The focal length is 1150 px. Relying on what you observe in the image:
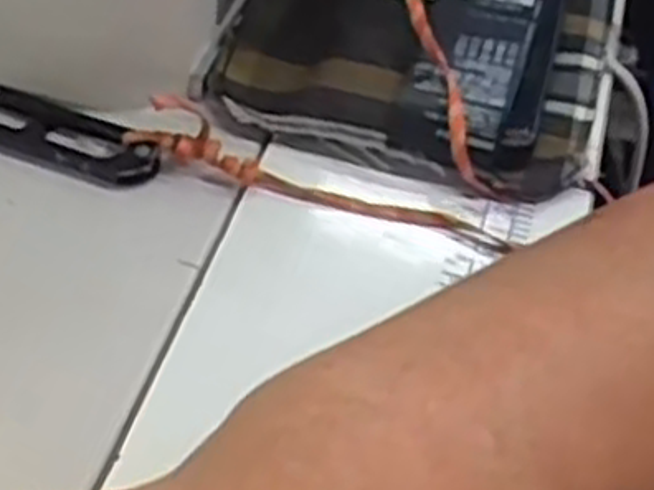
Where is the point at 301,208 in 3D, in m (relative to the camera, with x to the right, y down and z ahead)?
(-0.008, -0.011, 0.359)

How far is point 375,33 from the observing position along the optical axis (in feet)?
1.284

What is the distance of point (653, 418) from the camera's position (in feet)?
0.819

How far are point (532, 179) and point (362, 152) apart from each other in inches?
2.19

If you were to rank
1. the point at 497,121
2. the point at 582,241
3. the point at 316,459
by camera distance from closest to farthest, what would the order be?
the point at 316,459
the point at 582,241
the point at 497,121

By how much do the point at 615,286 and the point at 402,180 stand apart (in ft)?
0.371

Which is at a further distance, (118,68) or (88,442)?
(118,68)

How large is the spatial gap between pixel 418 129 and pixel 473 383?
14.3cm

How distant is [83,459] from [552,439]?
0.420ft

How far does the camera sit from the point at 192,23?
0.375 meters

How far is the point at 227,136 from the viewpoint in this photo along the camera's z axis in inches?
14.83

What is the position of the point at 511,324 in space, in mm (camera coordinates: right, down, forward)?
(41, 18, 258)

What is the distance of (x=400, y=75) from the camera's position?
0.379 meters

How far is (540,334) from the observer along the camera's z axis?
0.256m

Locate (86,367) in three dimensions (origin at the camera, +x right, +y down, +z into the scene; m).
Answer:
(-0.066, 0.034, 0.324)

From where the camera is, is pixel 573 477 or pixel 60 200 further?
pixel 60 200

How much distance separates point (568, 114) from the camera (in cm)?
39.9

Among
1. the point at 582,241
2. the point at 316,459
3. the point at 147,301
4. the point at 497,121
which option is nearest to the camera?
the point at 316,459

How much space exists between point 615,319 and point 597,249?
0.026m

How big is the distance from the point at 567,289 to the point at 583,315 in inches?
0.42

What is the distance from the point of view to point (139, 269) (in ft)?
1.120

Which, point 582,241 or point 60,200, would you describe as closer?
point 582,241

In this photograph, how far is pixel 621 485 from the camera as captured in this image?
0.802ft
